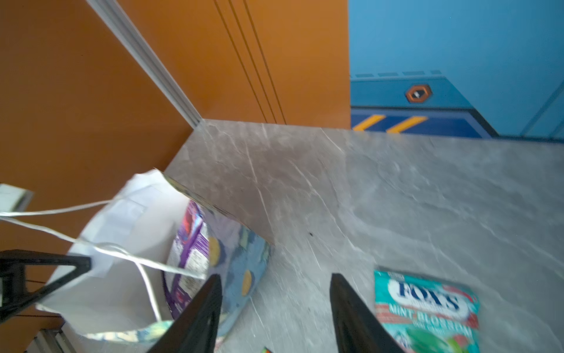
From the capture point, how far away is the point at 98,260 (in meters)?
0.272

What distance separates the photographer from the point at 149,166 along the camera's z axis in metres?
0.712

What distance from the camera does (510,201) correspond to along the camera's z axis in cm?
35.2

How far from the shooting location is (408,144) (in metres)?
0.474

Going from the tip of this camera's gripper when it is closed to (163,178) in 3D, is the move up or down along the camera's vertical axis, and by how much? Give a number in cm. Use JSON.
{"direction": "up", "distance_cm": 4.1}

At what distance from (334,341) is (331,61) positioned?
1.634 feet

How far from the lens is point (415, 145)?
18.40 inches

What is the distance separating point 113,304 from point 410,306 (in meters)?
0.450

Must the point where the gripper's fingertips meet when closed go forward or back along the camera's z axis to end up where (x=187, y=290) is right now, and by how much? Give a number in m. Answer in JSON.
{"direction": "forward", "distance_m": 0.199}

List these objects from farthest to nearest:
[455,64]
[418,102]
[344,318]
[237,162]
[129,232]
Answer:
[237,162] > [418,102] > [455,64] > [129,232] > [344,318]

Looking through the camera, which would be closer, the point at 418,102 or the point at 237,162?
the point at 418,102

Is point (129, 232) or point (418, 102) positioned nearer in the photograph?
point (129, 232)

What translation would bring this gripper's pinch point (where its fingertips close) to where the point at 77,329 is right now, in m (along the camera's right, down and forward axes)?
(-0.189, 0.092, 0.096)

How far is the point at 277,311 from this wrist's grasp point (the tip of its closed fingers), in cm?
34.5

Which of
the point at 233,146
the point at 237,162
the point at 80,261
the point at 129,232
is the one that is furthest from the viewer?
the point at 233,146

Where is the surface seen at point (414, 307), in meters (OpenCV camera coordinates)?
(0.211, 0.193, 0.299)

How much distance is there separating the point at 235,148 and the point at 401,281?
21.24 inches

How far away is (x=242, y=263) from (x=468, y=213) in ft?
1.355

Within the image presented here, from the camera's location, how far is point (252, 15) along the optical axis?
42.0 centimetres

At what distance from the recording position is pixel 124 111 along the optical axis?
0.623 m

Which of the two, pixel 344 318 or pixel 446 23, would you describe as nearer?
pixel 344 318

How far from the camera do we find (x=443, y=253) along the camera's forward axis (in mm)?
344

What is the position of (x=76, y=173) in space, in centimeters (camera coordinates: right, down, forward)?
(-55.3, 0.8, 55.1)

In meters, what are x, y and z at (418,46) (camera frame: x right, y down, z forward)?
(0.251, -0.204, 0.346)

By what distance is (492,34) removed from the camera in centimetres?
29.7

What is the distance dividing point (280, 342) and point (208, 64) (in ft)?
2.142

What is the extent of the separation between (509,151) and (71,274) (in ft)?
2.482
